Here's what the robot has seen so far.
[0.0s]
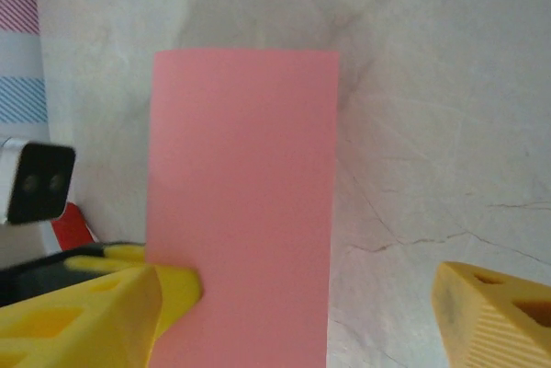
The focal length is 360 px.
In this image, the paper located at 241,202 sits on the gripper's left.
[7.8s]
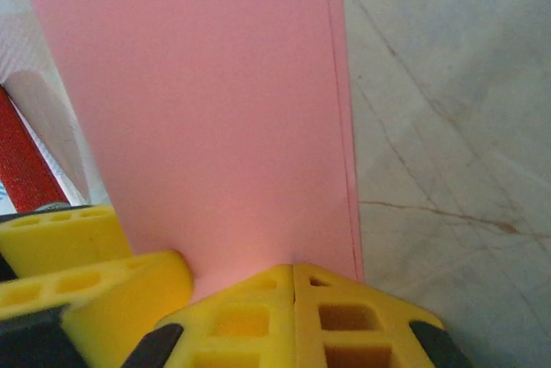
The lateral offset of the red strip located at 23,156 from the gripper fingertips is 25.6 cm to the left.
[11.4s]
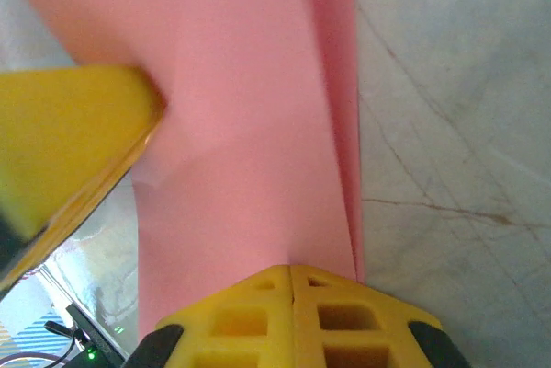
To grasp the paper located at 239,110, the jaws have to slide left.
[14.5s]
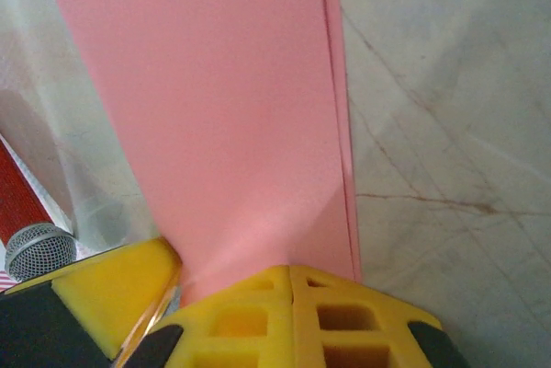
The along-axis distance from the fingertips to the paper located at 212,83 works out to 0.5 cm.
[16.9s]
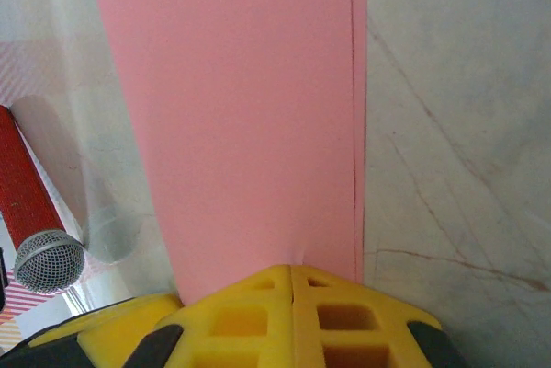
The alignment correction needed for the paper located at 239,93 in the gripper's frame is 1.3 cm to the left and 4.8 cm up.
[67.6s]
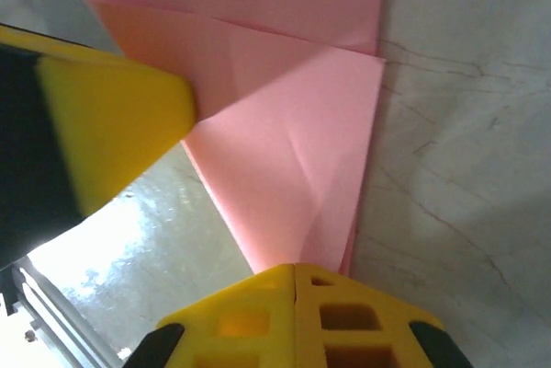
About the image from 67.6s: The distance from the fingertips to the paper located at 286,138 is 3.8 cm.
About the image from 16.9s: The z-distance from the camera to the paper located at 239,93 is 7.9 cm.
